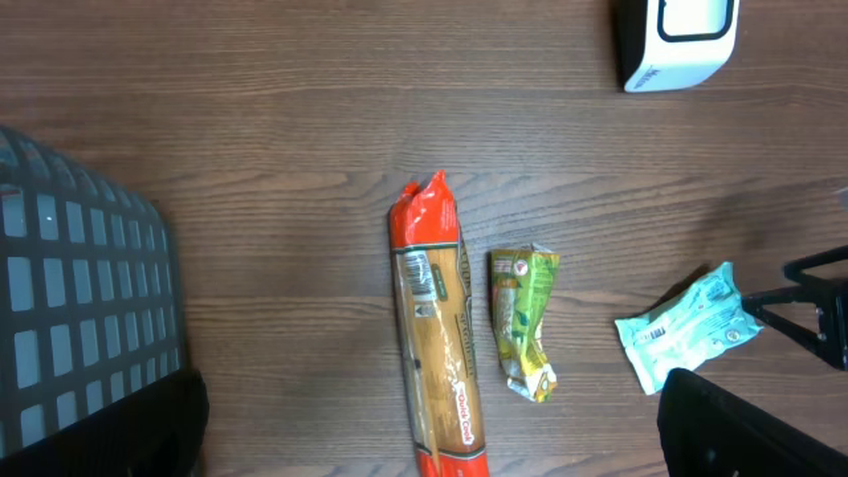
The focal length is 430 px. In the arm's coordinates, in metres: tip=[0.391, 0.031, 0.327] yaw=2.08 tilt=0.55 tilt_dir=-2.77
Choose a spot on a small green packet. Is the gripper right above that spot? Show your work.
Small green packet: at (525, 266)
Where the gripper would land: (399, 306)
Error right in the picture ≈ 0.108 m
Error up in the picture ≈ 0.036 m
Picture right, in the arm's axes = (cos(yaw), sin(yaw)) = (cos(2.08), sin(2.08)) = (-0.487, 0.873)
Picture up, in the arm's axes = (-sin(yaw), cos(yaw)) = (-0.873, -0.487)
Move = error right × picture right + error up × picture up = 0.108 × (-0.487, 0.873) + 0.036 × (-0.873, -0.487) = (-0.084, 0.077) m
New position = tip + move = (0.391, 0.031) + (-0.084, 0.077) = (0.307, 0.108) m
Distance to move = √((-0.084)² + 0.077²) = 0.114 m
Lined up (within 0.02 m)? 0.114 ≥ 0.02, so no
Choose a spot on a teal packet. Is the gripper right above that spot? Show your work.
Teal packet: at (698, 325)
Where the gripper would land: (399, 306)
Error right in the picture ≈ 0.291 m
Error up in the picture ≈ -0.019 m
Picture right, in the arm's axes = (cos(yaw), sin(yaw)) = (cos(2.08), sin(2.08)) = (-0.487, 0.873)
Picture up, in the arm's axes = (-sin(yaw), cos(yaw)) = (-0.873, -0.487)
Move = error right × picture right + error up × picture up = 0.291 × (-0.487, 0.873) + (-0.019) × (-0.873, -0.487) = (-0.125, 0.263) m
New position = tip + move = (0.391, 0.031) + (-0.125, 0.263) = (0.266, 0.294) m
Distance to move = √((-0.125)² + 0.263²) = 0.291 m
Lined up (within 0.02 m)? 0.291 ≥ 0.02, so no
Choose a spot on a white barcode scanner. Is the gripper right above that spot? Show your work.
White barcode scanner: at (676, 32)
Where the gripper would land: (399, 306)
Error right in the picture ≈ 0.252 m
Error up in the picture ≈ 0.254 m
Picture right, in the arm's axes = (cos(yaw), sin(yaw)) = (cos(2.08), sin(2.08)) = (-0.487, 0.873)
Picture up, in the arm's axes = (-sin(yaw), cos(yaw)) = (-0.873, -0.487)
Move = error right × picture right + error up × picture up = 0.252 × (-0.487, 0.873) + 0.254 × (-0.873, -0.487) = (-0.344, 0.096) m
New position = tip + move = (0.391, 0.031) + (-0.344, 0.096) = (0.047, 0.127) m
Distance to move = √((-0.344)² + 0.096²) = 0.357 m
Lined up (within 0.02 m)? 0.357 ≥ 0.02, so no
